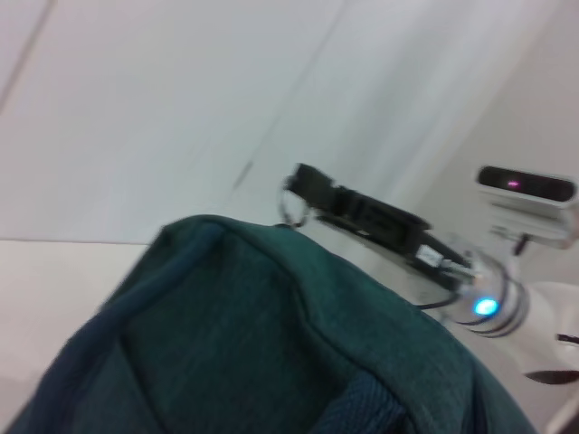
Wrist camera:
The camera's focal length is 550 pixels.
### What's the range from the camera to the spot at pixel column 75, row 33? Tell me briefly.
42.9 cm or so.

### Which sits closer to the camera, the spot at pixel column 558, row 81 or the spot at pixel column 76, row 53, in this frame? Tell me briefly.
the spot at pixel column 76, row 53

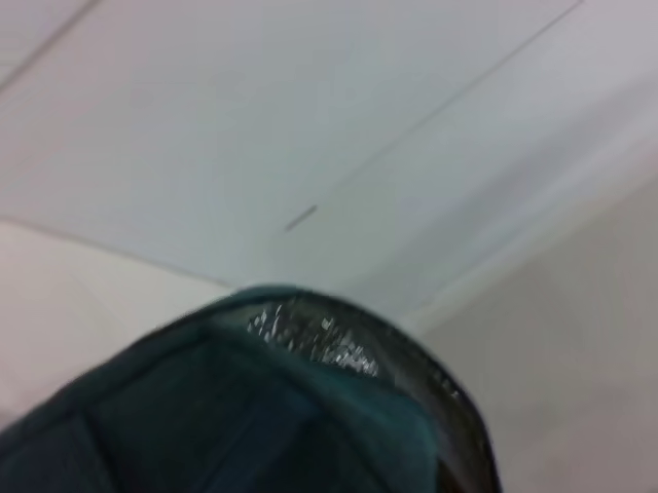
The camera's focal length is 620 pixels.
### What's the range from the camera to the spot at pixel column 100, row 253? Tell me briefly.
54.5 cm or so.

### Which sits closer to the camera, the spot at pixel column 394, row 81 or the spot at pixel column 557, row 154, in this frame? Tell me briefly.
the spot at pixel column 394, row 81

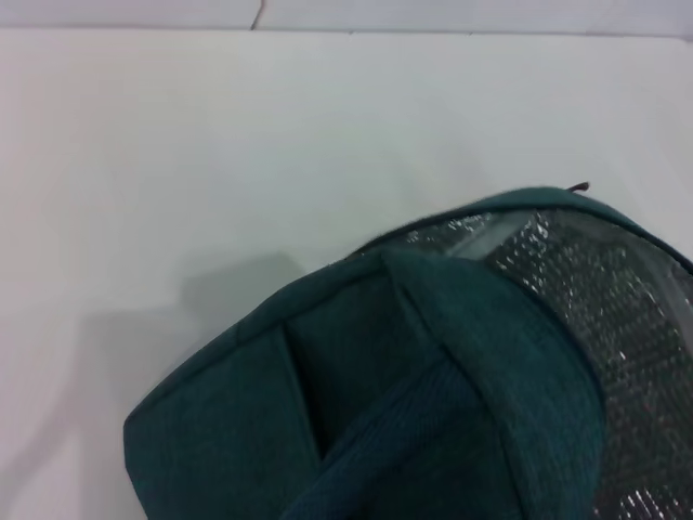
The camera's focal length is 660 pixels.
### What's the range from the camera to the spot at pixel column 200, row 138? Tell me briefly.
40.2 cm or so.

### Which sits closer to the camera, the spot at pixel column 373, row 170 or the spot at pixel column 169, row 283, in this frame? Tell me briefly.
the spot at pixel column 169, row 283

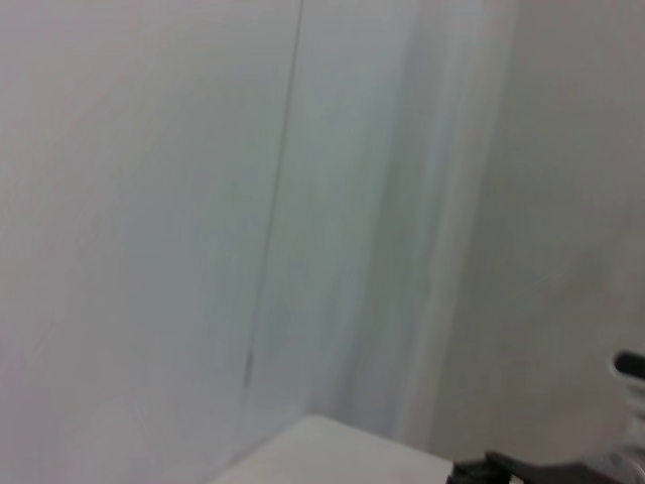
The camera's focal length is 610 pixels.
### What's the range from the camera to the spot at pixel column 463, row 232? Tell me briefly.
158.9 cm or so.

### Which sits closer to the camera, the spot at pixel column 365, row 92 or the spot at pixel column 445, row 129, in this frame? Tell me briefly.
the spot at pixel column 365, row 92

